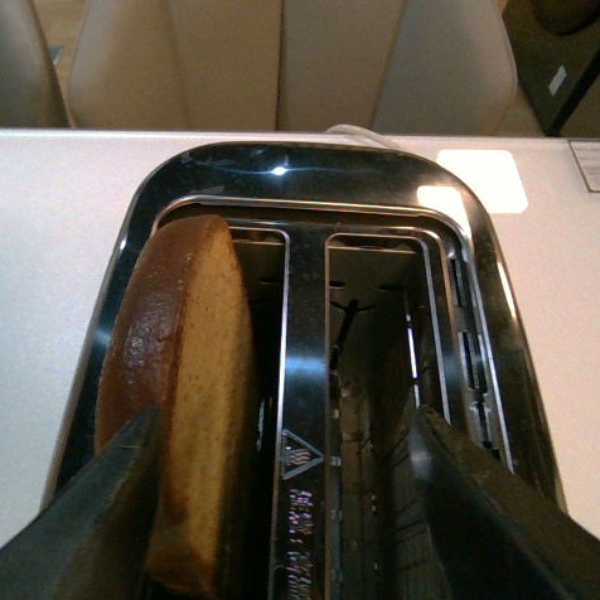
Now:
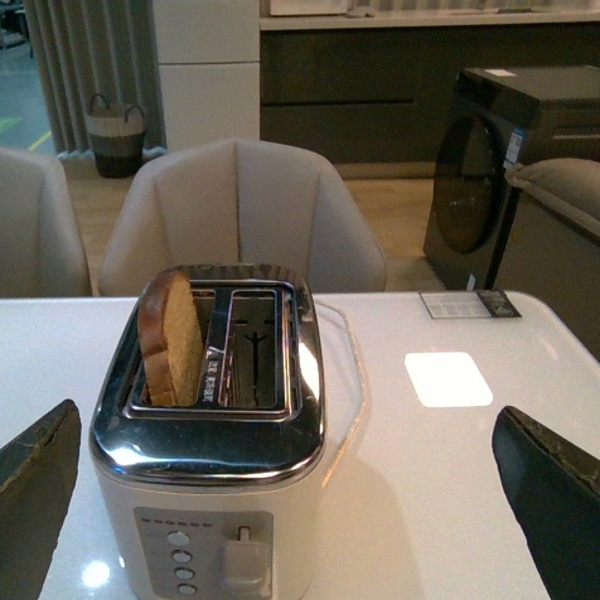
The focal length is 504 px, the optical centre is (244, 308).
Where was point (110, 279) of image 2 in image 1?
[86, 97]
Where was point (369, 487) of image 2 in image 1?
hidden
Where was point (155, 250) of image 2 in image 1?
[154, 46]
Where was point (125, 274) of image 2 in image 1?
[109, 89]
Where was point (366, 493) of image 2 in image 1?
hidden
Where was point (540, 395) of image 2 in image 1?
out of view
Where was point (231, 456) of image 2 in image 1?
out of view
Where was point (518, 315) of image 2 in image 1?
out of view
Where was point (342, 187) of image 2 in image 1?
out of view
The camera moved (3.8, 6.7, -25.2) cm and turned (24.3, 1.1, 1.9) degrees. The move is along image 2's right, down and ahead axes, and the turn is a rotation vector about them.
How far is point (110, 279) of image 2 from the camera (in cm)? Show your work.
In image 1: (86, 97)
Lens distortion: small
With the camera's turn undone = (86, 97) rotated by (-24.3, -1.1, -1.9) degrees = (85, 326)
Disparity in y = 326 - 279 = 47 px
Pixels from centre = 326 - 308 = 18 px
Depth = (focal length * move down - pixels from centre * move ahead) / disparity = (504 * 6.7 - 18 * (-25.2)) / 47 = (3376.8 - (-453.6)) / 47 = 3830.4 / 47 = 81.5 cm
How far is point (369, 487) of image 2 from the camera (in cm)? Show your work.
In image 1: hidden, so can't triangulate
Estimated depth: about 48.9 cm
